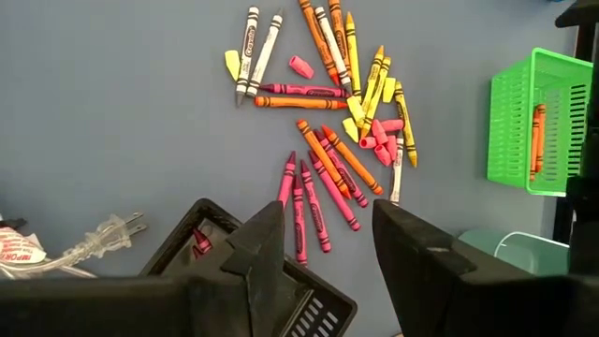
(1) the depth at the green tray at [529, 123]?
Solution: 31.0 cm
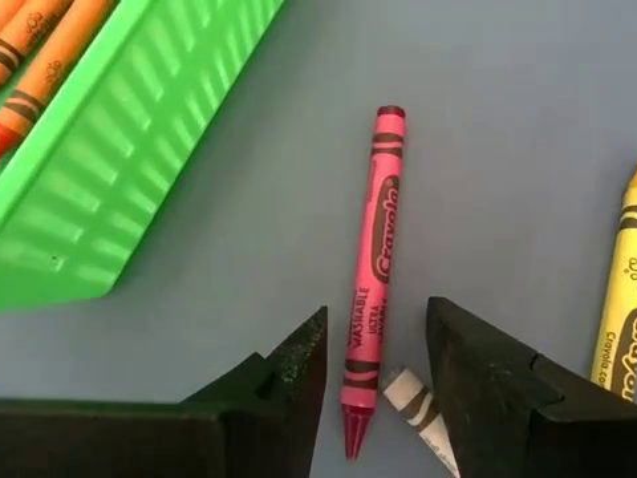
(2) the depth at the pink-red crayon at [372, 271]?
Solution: 10.9 cm
